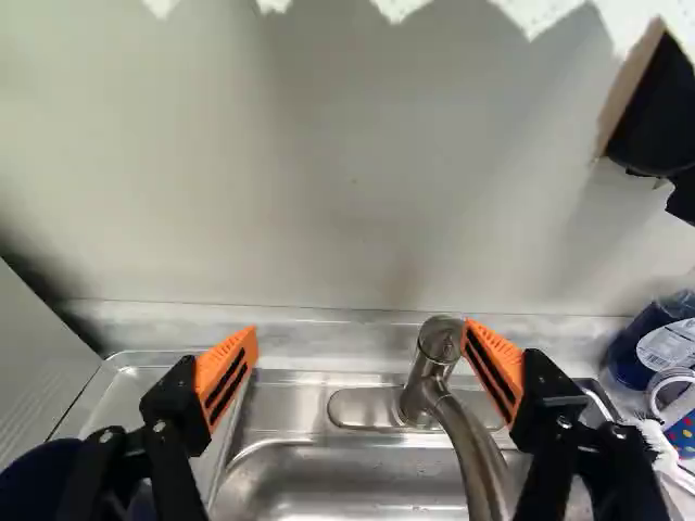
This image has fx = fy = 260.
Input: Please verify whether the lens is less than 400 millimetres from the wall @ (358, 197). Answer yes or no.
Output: Yes
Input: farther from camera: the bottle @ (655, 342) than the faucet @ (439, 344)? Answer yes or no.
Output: Yes
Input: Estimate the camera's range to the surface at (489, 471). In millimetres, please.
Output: 165 millimetres
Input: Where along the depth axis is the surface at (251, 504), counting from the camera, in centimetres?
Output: 33 centimetres
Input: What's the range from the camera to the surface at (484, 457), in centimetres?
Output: 17 centimetres
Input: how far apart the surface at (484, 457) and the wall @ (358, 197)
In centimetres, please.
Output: 25 centimetres
